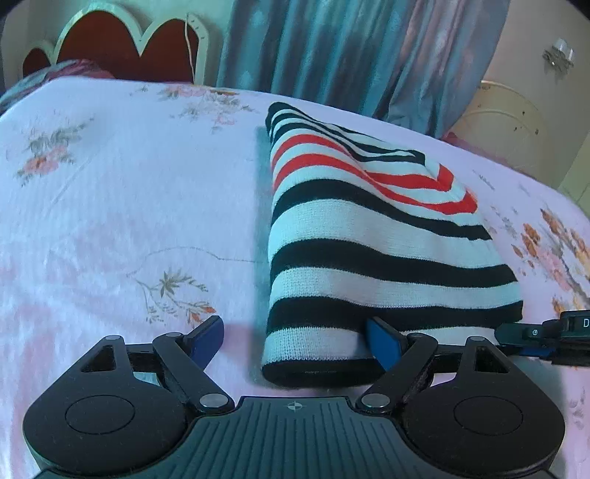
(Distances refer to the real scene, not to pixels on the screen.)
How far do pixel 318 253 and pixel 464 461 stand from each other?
0.123 meters

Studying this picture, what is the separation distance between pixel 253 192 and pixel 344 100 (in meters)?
1.395

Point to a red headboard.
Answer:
(122, 41)

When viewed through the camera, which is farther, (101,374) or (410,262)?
(410,262)

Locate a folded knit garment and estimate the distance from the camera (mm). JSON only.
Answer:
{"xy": [369, 228], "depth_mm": 170}

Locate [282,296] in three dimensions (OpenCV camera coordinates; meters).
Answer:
(-0.008, 0.021, 0.139)

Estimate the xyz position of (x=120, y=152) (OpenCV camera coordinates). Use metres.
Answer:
(-0.199, -0.114, 0.247)

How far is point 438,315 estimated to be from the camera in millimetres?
160

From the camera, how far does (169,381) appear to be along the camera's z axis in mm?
74

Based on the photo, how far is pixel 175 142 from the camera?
0.283m

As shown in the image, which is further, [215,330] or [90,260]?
[90,260]

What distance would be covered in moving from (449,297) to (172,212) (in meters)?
0.224

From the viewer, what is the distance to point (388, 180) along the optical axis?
243 millimetres

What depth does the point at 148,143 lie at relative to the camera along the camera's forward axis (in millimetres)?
270

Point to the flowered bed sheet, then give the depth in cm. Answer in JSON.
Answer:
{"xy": [111, 203], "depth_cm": 20.1}

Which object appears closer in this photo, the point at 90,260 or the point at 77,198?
the point at 90,260

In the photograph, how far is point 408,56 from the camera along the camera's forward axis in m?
1.158

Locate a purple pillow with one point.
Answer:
[74,70]

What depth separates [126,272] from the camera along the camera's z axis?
16.3 cm

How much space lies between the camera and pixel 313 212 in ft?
0.536

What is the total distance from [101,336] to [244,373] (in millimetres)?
92
